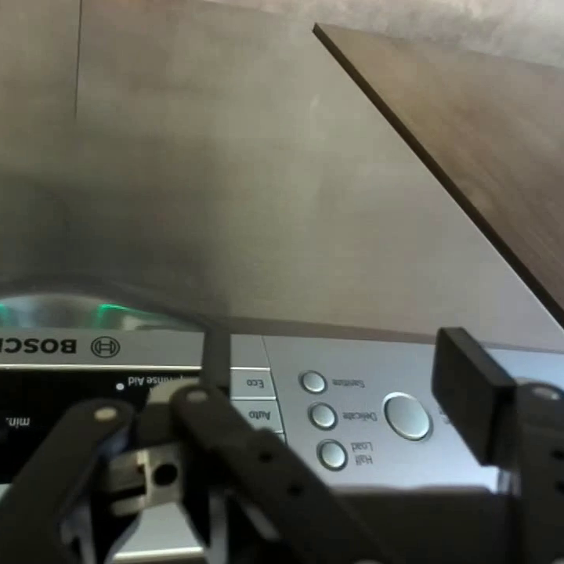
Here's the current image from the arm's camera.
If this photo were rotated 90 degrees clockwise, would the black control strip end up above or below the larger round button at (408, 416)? above
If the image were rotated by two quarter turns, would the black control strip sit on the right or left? right
